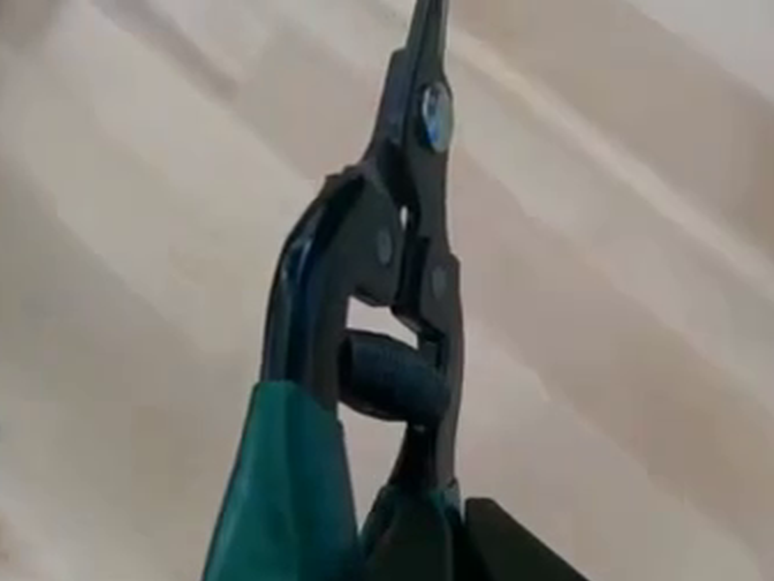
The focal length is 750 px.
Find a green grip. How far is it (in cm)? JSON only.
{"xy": [284, 561], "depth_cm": 7.9}
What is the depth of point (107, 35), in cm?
37.4
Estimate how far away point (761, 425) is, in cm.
29.8
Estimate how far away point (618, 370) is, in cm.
31.2
